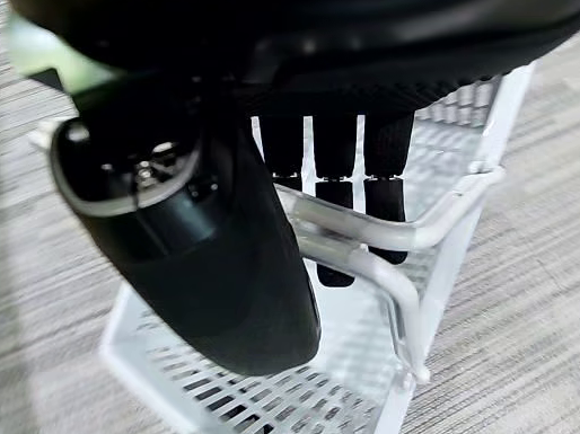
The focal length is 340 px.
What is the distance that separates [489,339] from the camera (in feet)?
1.874

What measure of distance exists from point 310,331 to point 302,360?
1.2 cm

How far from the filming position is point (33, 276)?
0.686m

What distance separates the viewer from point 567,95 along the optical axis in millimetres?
772

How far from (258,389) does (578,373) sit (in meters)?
0.582

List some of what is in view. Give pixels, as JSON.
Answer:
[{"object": "white handle", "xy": [387, 239]}]

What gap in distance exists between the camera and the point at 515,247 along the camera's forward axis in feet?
2.074

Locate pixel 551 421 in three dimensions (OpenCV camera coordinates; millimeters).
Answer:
(420, 328, 520)

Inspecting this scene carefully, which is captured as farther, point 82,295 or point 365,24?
point 82,295

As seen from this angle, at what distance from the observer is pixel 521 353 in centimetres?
56.0

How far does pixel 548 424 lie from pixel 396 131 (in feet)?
2.167

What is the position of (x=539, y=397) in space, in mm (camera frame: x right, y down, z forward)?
(410, 296, 534)

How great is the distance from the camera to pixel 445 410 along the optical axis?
0.535 metres

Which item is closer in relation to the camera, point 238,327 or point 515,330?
point 238,327

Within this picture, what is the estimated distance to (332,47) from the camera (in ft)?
0.166

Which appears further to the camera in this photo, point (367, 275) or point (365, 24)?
point (367, 275)

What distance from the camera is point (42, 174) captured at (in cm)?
79.2

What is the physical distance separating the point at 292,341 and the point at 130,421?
62.9cm
